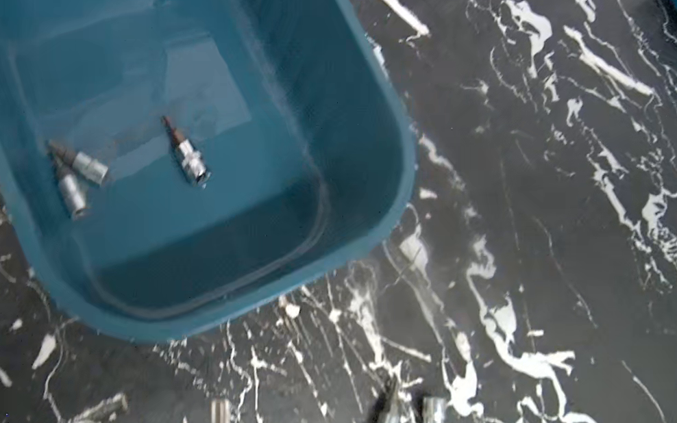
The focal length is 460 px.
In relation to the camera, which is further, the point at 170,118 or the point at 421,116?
the point at 421,116

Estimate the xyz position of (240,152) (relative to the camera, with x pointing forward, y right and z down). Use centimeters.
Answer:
(24.9, -5.4, -3.0)

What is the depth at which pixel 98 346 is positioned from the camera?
0.628 ft

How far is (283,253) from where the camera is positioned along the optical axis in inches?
9.41

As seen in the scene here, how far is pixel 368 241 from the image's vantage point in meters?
0.189

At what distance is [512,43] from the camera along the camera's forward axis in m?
0.355

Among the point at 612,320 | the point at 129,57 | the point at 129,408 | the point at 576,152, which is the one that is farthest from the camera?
the point at 576,152

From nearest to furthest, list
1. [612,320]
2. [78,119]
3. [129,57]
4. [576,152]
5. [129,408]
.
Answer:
[129,408] < [78,119] < [129,57] < [612,320] < [576,152]

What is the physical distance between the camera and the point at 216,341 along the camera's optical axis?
21.4 cm

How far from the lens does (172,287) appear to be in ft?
0.689

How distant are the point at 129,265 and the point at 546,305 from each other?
235 mm

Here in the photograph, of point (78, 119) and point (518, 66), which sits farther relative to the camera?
point (518, 66)

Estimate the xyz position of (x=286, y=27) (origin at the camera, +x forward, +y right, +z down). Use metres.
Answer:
(0.256, -0.031, -0.091)

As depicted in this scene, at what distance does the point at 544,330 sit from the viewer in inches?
11.46

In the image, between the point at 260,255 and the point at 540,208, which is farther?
the point at 540,208

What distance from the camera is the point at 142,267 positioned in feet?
0.682

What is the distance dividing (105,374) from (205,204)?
0.305 ft

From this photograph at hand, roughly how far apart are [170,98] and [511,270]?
21.4 cm

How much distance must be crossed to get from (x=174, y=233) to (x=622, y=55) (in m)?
0.335

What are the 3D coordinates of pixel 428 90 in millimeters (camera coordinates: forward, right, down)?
(316, 50, -68)

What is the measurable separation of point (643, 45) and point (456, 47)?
15.0 centimetres

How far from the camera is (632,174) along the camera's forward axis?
35.6cm

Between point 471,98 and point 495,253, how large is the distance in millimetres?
94
